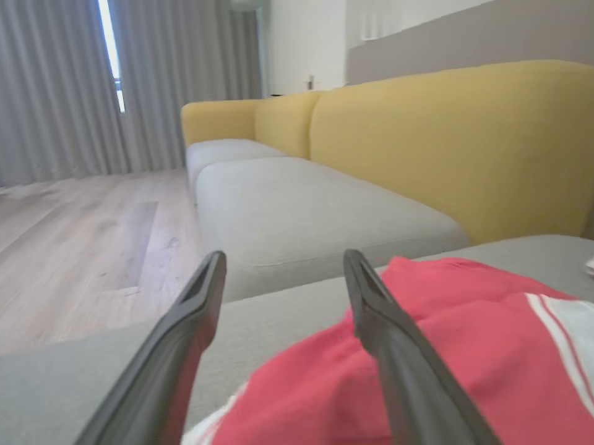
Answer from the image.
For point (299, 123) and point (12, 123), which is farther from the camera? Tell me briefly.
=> That's point (12, 123).
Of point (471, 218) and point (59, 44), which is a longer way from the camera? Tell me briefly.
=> Looks like point (59, 44).
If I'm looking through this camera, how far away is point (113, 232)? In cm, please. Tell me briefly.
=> 158 cm from the camera.
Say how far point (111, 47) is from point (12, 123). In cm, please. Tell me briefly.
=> Straight line: 121 cm.
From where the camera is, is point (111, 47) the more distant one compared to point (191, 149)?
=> yes
